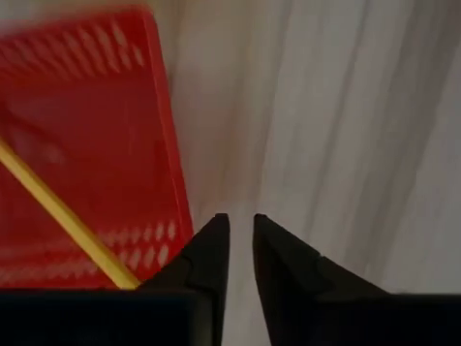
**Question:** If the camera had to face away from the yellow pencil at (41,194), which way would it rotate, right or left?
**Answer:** right

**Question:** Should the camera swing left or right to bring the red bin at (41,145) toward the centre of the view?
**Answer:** left

